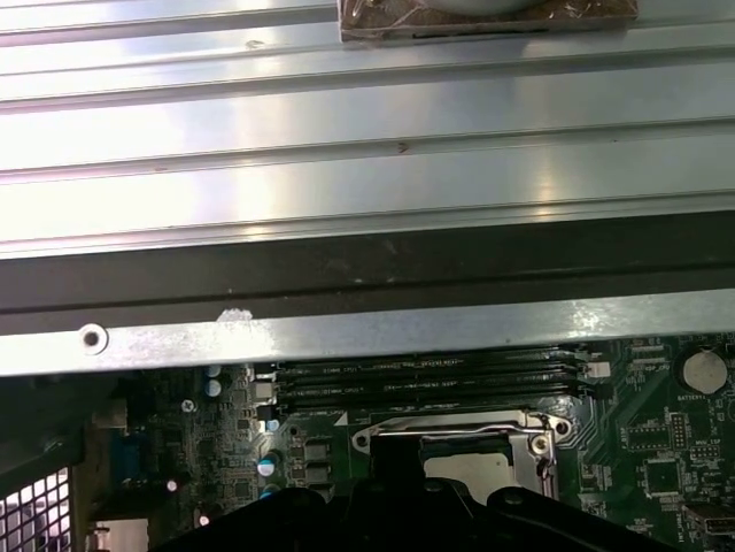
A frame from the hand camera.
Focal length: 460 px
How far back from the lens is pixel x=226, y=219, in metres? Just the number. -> 0.250
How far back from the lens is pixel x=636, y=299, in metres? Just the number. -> 0.069
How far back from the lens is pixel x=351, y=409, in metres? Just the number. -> 0.216
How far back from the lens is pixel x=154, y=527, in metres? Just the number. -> 0.192
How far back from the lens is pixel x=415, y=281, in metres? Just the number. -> 0.069
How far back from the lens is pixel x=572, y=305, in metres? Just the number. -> 0.069
